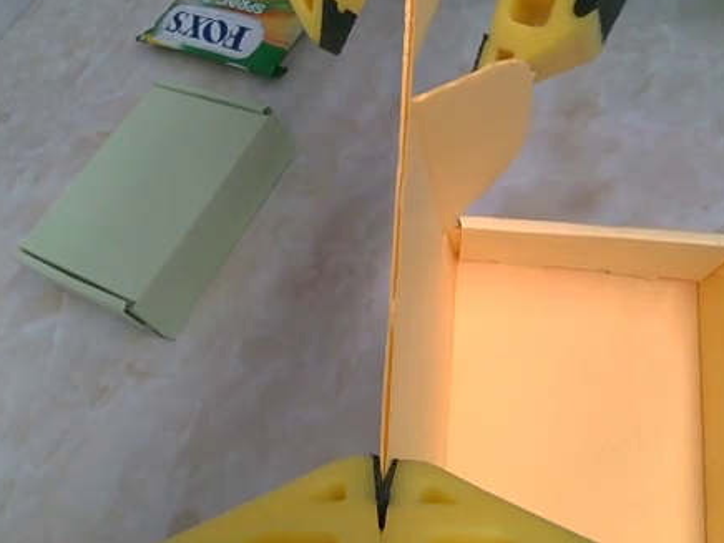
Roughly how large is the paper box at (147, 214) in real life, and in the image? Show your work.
Physical span: about 15.0 cm
Edges: (93, 300), (222, 99)
Span in pixels = sqrt((222 - 93)^2 + (300 - 99)^2) = 239 px
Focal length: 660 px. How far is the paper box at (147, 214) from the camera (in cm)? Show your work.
Distance = focal length * physical span / span in pixels = 660 * 15.0 / 239 = 41.4 cm
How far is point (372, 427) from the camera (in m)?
0.329
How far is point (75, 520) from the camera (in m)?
0.338
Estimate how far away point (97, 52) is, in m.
0.556
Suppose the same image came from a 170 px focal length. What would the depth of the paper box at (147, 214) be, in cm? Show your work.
Distance = focal length * physical span / span in pixels = 170 * 15.0 / 239 = 10.7 cm
